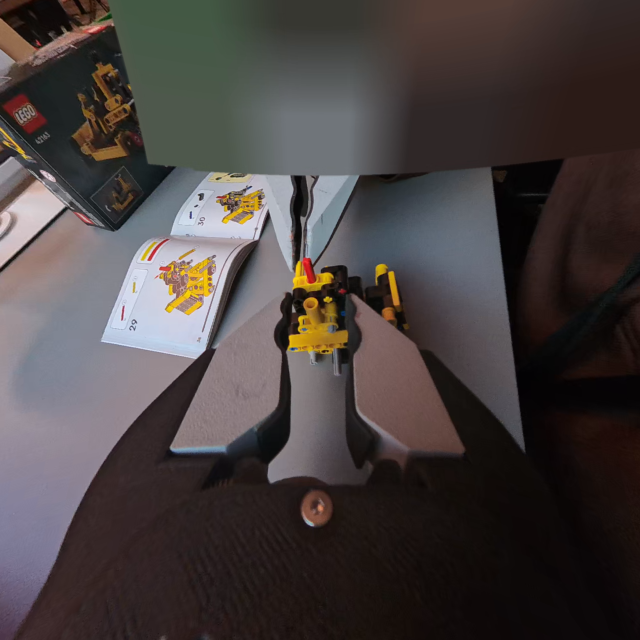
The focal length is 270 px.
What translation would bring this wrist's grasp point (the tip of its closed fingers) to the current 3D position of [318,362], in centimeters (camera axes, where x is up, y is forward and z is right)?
(-4.4, 3.1, -0.1)

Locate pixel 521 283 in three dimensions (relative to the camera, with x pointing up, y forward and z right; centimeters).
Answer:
(2.8, 20.2, 15.2)

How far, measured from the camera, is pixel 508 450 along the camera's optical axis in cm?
6.3

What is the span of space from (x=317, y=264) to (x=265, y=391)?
16.4 cm

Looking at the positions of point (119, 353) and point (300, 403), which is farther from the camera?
point (119, 353)

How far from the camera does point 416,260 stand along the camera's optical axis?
21.3 cm

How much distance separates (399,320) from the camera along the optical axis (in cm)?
15.7

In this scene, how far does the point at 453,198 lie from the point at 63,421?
0.35 metres

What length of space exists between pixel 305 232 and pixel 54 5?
2.38 metres

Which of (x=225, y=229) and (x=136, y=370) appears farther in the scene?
(x=225, y=229)

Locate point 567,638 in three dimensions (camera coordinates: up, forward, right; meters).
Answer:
(-0.044, 0.037, 0.034)

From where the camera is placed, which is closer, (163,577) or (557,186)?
(163,577)

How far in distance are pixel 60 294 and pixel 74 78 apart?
0.19 meters

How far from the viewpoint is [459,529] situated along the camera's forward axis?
47 millimetres

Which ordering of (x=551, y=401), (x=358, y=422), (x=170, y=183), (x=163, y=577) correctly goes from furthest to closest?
(x=170, y=183) → (x=551, y=401) → (x=358, y=422) → (x=163, y=577)

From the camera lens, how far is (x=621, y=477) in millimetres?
109

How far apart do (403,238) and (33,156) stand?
1.045ft

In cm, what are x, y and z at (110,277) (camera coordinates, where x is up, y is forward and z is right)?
(4.1, 26.0, -20.3)

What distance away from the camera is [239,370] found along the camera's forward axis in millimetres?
85

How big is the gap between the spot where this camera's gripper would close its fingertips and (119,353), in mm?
175

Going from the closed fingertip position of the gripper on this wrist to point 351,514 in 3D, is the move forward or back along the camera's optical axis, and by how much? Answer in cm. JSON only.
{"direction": "back", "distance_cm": 10.3}

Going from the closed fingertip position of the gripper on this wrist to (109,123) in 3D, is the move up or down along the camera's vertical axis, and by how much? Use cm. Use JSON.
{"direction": "up", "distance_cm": 18.0}

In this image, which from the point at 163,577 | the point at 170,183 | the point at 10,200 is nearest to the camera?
the point at 163,577

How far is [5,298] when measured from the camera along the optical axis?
0.27 m

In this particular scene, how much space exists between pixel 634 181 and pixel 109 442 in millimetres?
344

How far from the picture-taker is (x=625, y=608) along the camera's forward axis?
4.03 inches

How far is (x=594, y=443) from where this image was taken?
0.12 metres
